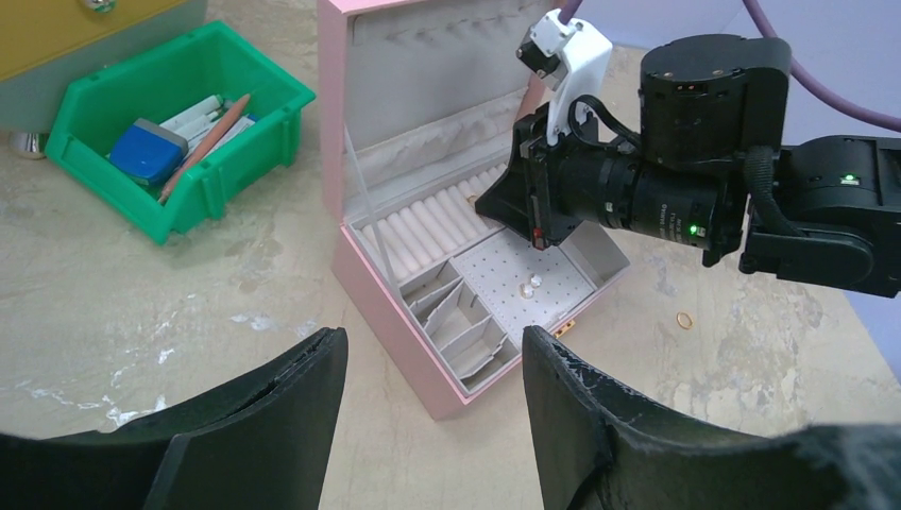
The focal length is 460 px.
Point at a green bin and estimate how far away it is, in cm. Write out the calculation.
Pixel: (207, 63)
Endpoints: (115, 207), (246, 41)
Size in the image = √((246 − 115)² + (207 − 41)²) = 211 px
Actual size ≈ 18.5 cm
Distance from the camera = focal length × actual size ÷ size in the image = 460 × 18.5 ÷ 211 = 40.3 cm
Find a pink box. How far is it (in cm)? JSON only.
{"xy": [423, 74], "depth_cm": 33.4}
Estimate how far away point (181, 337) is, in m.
0.361
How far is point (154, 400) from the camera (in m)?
0.336
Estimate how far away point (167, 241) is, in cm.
39.0
